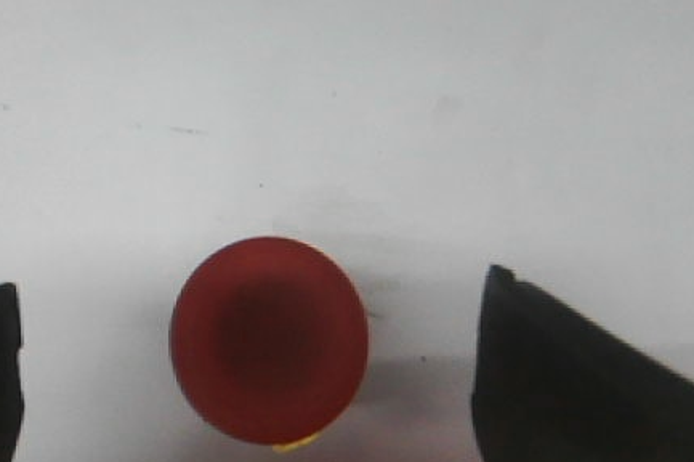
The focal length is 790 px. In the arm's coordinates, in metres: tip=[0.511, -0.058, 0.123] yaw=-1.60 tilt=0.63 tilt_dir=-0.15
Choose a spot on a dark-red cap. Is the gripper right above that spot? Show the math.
Dark-red cap: pixel (270, 339)
Going straight down, the gripper lands at: (228, 380)
Offset right in the picture ≈ 0.007 m
Offset up in the picture ≈ 0.007 m
Picture right, in the arm's axes = (cos(yaw), sin(yaw)) = (cos(-1.60), sin(-1.60)) = (-0.029, -1.000)
Picture up, in the arm's axes = (-sin(yaw), cos(yaw)) = (1.000, -0.029)
Move = offset right × picture right + offset up × picture up = 0.007 × (-0.029, -1.000) + 0.007 × (1.000, -0.029) = (0.007, -0.007) m
Target = tip + move = (0.511, -0.058) + (0.007, -0.007) = (0.518, -0.065) m
Distance to move = √(0.007² + (-0.007)²) = 0.010 m
Lined up (within 0.02 m)? 0.010 < 0.02, so yes
